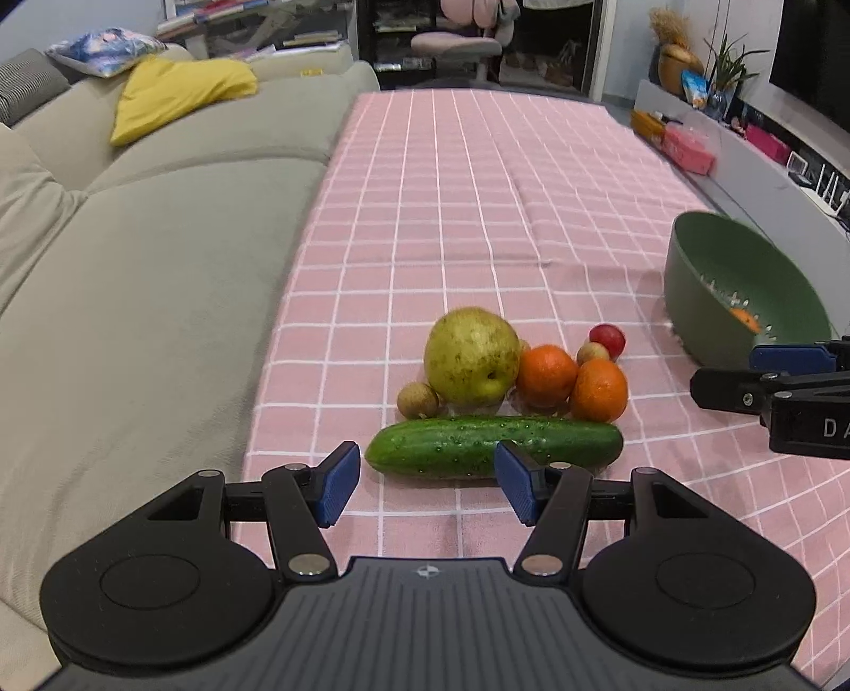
Sweeping your eyes across this photo in one direction, from which side, left or right, should you start so that the small red fruit @ x=606, y=334 is seen before the pear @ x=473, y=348?
Answer: right
Sweeping sideways from the photo's centre, which direction gets you to the edge without ever passing the small red fruit @ x=606, y=334, left or right?
Answer: left
